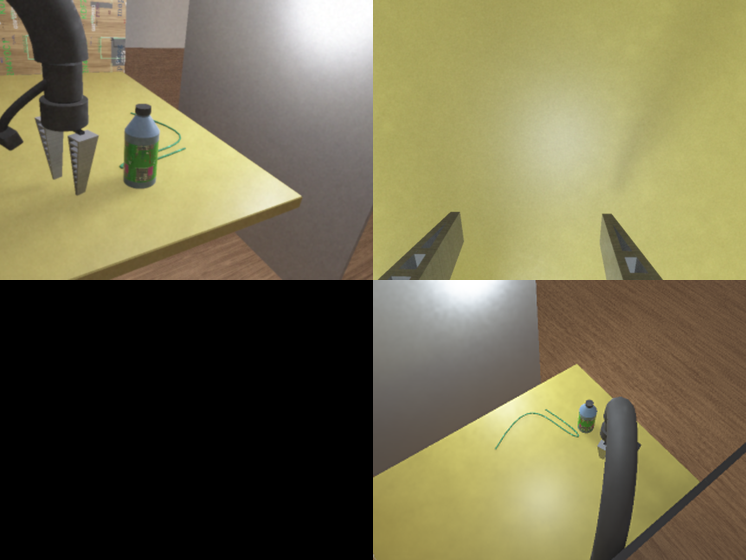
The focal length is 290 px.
1. Not the pixel distance, the real one: how far is the point at 716,254 from the point at 419,68?
Options: 5.1 cm | 17.8 cm | 9.6 cm | 33.1 cm
17.8 cm
2. Which is further off, the point at 658,232 or the point at 419,68?
Options: the point at 419,68 | the point at 658,232
the point at 658,232
3. In this image, is the point at 574,53 over 16 cm away from the camera?
Options: Yes | No
No
4. What's the depth to the point at 716,254?
Options: 1.7 cm | 3.5 cm | 15.9 cm | 7.5 cm
15.9 cm
